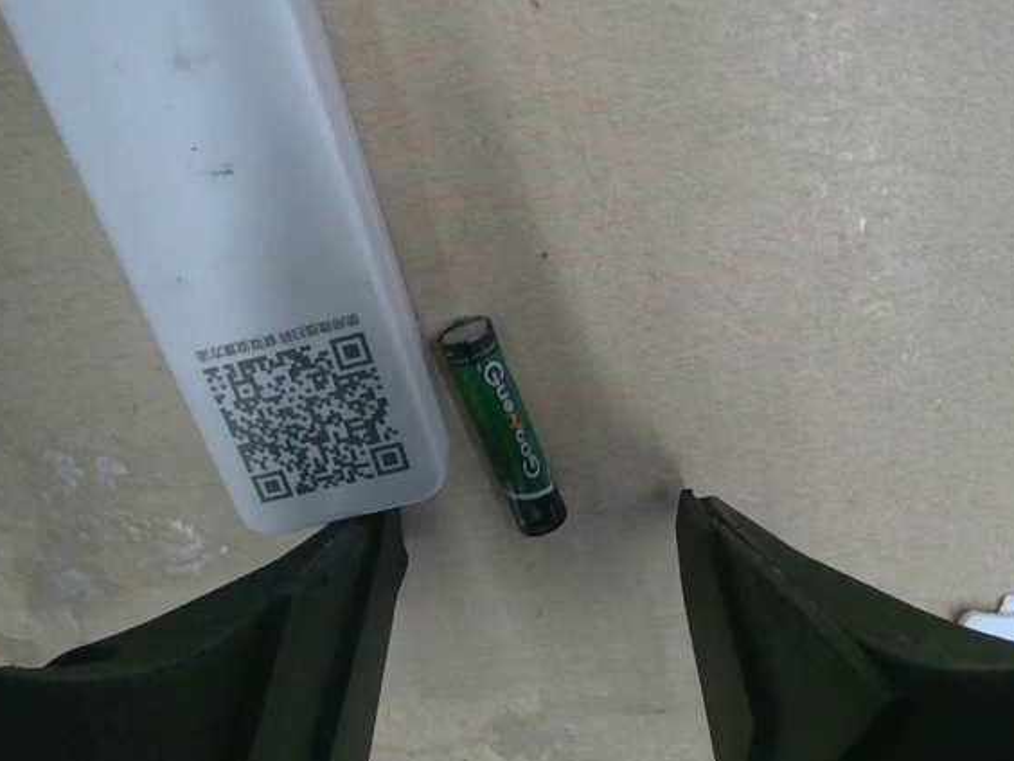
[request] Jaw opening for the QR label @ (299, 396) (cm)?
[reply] 2.5 cm
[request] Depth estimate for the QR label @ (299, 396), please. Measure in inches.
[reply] 4.6 in
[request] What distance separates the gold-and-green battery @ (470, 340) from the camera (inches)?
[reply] 5.2 in
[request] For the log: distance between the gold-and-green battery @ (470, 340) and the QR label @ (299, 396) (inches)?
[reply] 1.2 in
